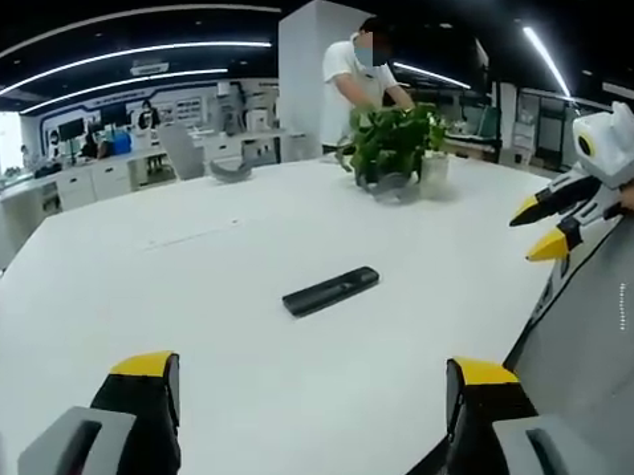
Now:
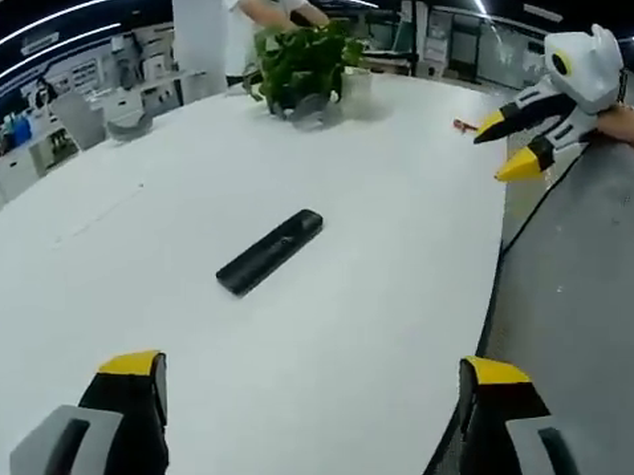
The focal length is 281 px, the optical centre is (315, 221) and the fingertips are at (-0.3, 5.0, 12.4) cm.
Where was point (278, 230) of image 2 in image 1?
[340, 277]
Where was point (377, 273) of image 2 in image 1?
[412, 323]
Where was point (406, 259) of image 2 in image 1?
[440, 317]
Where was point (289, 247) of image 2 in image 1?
[347, 291]
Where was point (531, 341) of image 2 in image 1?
[545, 396]
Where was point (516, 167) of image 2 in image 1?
[545, 247]
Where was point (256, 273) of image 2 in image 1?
[315, 304]
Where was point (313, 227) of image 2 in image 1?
[370, 281]
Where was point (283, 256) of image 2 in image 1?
[340, 297]
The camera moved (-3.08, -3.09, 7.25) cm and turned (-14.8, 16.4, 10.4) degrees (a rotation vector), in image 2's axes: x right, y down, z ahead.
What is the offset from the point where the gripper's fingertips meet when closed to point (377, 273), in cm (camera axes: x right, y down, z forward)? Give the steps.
In image 1: (412, 323)
Lens distortion: too large to triangulate
Estimated depth: about 29.3 cm
Right of the camera: about 6.6 cm
Down from the camera: about 5.7 cm
Offset = (right, down, depth) - fingertips = (6.6, 5.7, 29.3) - (-0.3, 5.0, 12.4) = (6.9, 0.7, 16.9) cm
If I closed now, would that point be between the fingertips? no
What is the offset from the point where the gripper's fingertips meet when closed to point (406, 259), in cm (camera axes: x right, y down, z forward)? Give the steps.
In image 1: (440, 317)
Lens distortion: too large to triangulate
Estimated depth: about 30.8 cm
Right of the camera: about 10.4 cm
Down from the camera: about 4.4 cm
Offset = (right, down, depth) - fingertips = (10.4, 4.4, 30.8) - (-0.3, 5.0, 12.4) = (10.7, -0.6, 18.4) cm
If I closed now, would that point be between the fingertips? no
